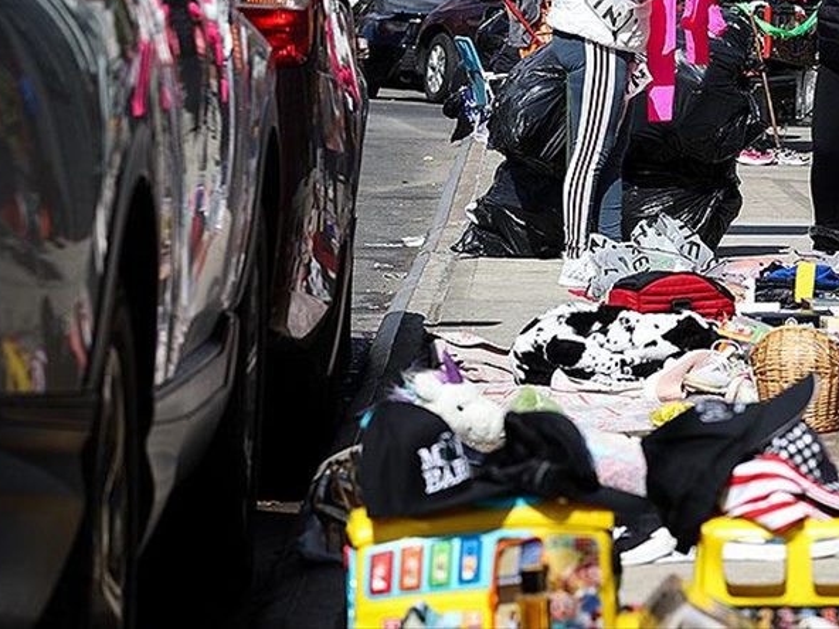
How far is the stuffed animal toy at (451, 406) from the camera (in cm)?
520.7
